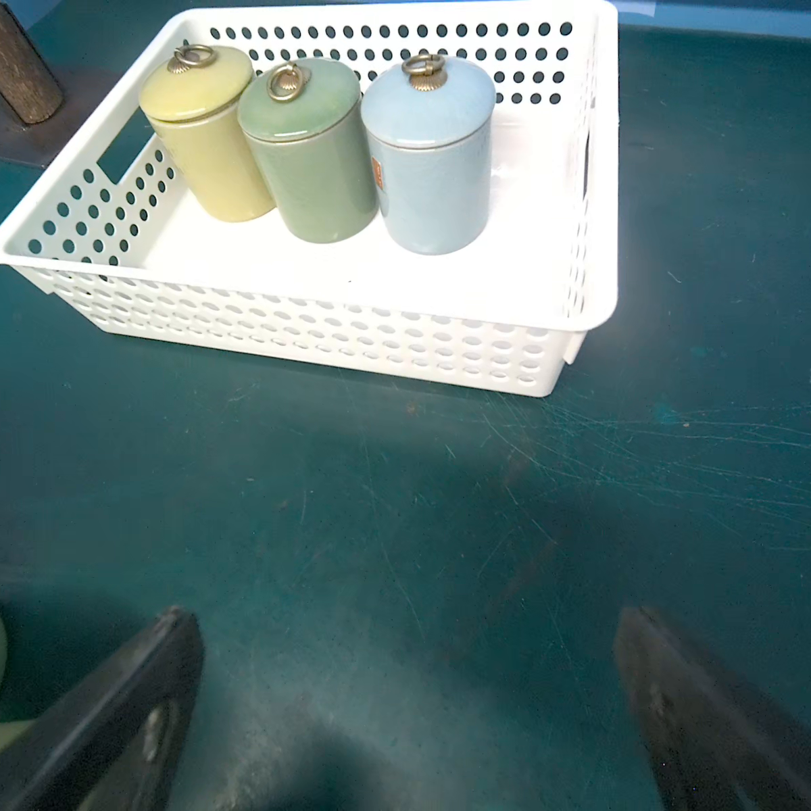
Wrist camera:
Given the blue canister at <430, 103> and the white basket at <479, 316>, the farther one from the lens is the blue canister.
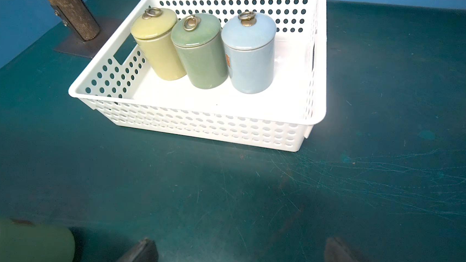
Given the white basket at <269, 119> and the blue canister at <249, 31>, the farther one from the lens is the blue canister.
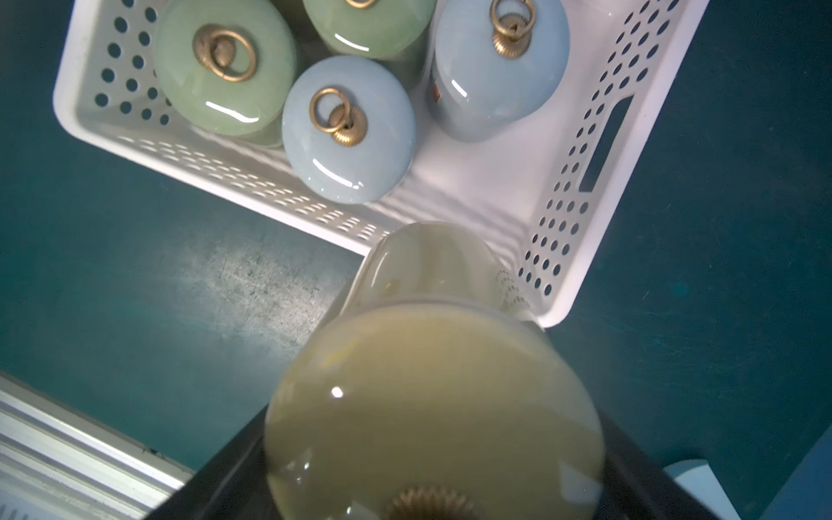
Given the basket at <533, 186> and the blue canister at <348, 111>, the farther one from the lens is the basket.
